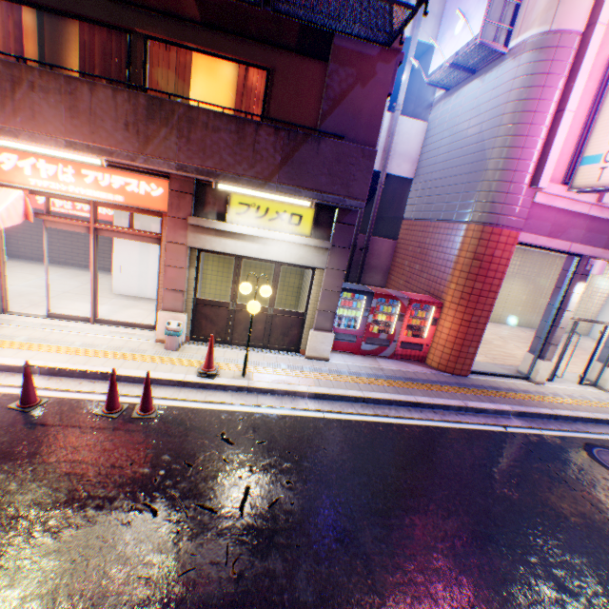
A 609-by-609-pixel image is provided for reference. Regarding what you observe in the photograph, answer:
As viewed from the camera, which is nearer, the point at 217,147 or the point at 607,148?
the point at 217,147

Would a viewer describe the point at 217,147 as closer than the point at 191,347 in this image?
Yes

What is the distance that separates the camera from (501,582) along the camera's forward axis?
3.88 metres

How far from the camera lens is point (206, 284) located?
424 inches

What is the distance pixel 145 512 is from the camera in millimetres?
3910

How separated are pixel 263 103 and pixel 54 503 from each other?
831 centimetres

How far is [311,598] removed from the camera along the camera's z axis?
3.35 m

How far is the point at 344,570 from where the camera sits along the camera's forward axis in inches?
145

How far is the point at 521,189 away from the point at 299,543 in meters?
9.36

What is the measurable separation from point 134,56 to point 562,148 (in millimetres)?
10547

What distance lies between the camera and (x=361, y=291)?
8930 millimetres

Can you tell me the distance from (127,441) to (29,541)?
5.41 feet

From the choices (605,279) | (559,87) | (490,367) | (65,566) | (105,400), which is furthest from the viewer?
(605,279)

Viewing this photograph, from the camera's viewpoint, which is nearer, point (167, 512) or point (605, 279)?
point (167, 512)

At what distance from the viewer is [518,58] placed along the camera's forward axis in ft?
25.6

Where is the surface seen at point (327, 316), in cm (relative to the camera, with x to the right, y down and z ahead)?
(64, 33, 841)

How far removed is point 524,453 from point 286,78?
9923 millimetres

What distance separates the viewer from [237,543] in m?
3.75

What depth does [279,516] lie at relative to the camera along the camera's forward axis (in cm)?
420

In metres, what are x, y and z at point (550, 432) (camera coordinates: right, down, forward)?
(6.18, 3.21, 7.65)

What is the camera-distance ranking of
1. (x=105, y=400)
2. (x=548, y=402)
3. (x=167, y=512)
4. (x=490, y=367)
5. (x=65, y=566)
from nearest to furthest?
1. (x=65, y=566)
2. (x=167, y=512)
3. (x=105, y=400)
4. (x=548, y=402)
5. (x=490, y=367)

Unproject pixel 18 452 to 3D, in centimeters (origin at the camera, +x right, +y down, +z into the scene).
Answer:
(-413, 214, 440)

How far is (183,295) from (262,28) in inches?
238
